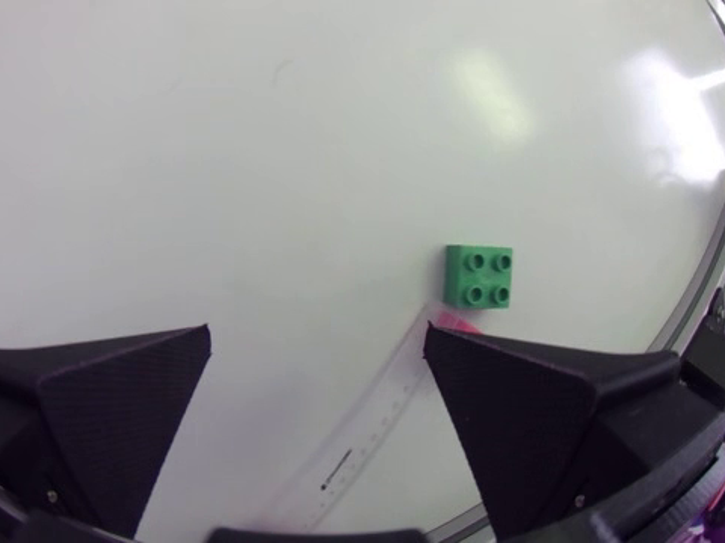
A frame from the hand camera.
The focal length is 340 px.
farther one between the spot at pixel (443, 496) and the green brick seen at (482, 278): The spot at pixel (443, 496).
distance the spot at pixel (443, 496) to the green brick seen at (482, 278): 16 cm.
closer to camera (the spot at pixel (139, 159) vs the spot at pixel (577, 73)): The spot at pixel (139, 159).
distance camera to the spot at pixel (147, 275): 16 cm.
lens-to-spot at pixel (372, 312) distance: 18 cm.
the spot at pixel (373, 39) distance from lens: 17 cm.
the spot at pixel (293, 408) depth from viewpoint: 18 cm.
